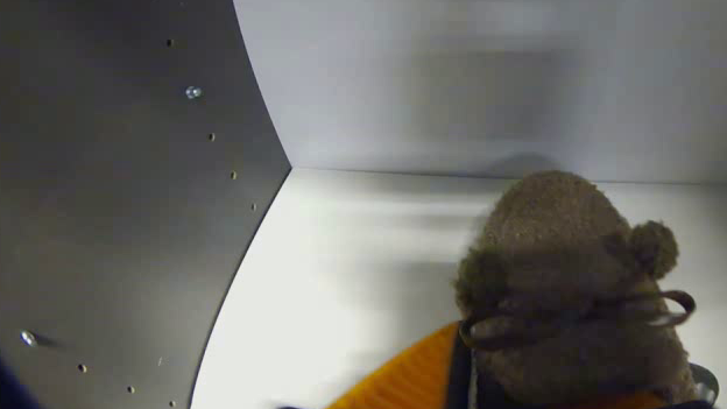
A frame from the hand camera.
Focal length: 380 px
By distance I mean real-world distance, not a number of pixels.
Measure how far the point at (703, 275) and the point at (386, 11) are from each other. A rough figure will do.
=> Approx. 22 cm
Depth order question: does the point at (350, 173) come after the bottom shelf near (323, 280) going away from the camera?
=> Yes
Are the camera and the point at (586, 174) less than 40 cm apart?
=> Yes
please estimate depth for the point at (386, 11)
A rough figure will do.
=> Approx. 16 cm
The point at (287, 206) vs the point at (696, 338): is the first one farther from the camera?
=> Yes
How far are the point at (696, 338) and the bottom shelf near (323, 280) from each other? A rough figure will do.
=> Approx. 19 cm
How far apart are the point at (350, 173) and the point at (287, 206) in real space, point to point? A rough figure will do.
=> Approx. 5 cm
